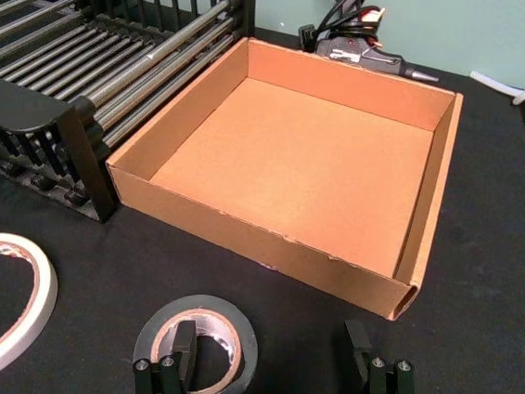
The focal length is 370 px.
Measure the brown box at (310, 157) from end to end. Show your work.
Actual size ≈ 20.0 cm
Edge pixels: (174, 98), (438, 213)
Apparent size = √((438 - 174)² + (213 - 98)²) = 288 px
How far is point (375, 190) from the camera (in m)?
0.277
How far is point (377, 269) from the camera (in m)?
0.233
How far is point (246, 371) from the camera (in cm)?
17.5
